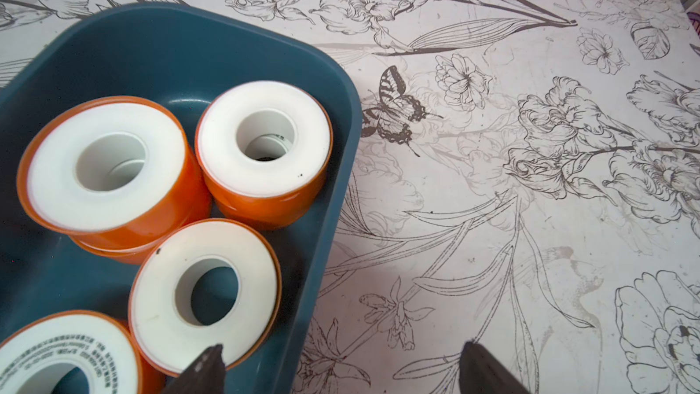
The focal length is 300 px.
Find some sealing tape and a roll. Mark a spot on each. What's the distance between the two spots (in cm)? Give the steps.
Sealing tape: pixel (217, 242), depth ≈ 15.8 cm
Roll: pixel (264, 134), depth ≈ 17.6 cm
Difference across the image ≈ 6.0 cm
Depth difference = 17.6 - 15.8 = 1.8 cm
Distance = √(difference across the image² + depth difference²) = √(6.0² + 1.8²) = 6.3 cm
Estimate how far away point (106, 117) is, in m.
0.154
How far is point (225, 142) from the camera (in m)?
0.156
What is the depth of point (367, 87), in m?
0.259
